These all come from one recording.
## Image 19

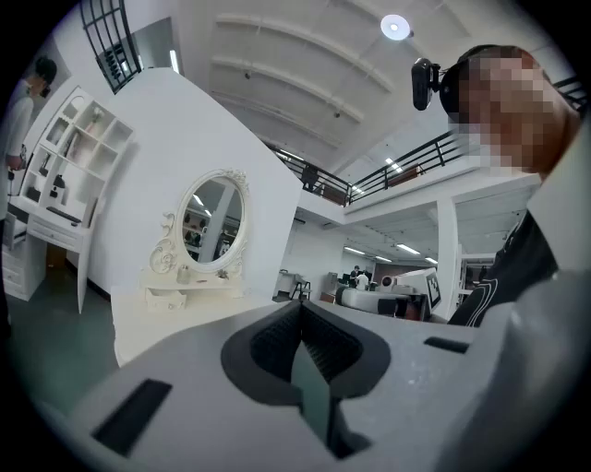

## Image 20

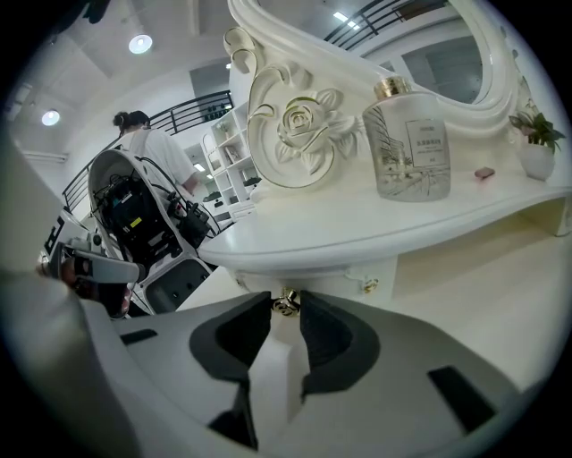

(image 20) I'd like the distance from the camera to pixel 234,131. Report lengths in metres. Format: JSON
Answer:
{"estimate_m": 1.5}
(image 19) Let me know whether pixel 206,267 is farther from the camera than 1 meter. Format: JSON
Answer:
{"estimate": false}
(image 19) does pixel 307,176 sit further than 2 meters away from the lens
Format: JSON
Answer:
{"estimate": true}
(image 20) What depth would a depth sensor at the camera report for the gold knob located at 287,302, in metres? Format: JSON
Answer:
{"estimate_m": 0.1}
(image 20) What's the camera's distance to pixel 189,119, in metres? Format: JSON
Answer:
{"estimate_m": 2.4}
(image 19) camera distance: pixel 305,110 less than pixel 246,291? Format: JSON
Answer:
{"estimate": false}
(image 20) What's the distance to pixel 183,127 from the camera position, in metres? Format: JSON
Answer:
{"estimate_m": 2.4}
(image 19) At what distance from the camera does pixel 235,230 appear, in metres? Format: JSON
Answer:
{"estimate_m": 1.0}
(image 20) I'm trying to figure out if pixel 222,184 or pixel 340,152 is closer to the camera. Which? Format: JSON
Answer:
{"estimate": "pixel 340,152"}
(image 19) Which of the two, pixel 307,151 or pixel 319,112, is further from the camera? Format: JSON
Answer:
{"estimate": "pixel 307,151"}
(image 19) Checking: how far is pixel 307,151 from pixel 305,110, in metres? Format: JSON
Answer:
{"estimate_m": 1.8}
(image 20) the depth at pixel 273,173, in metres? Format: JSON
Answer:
{"estimate_m": 0.2}
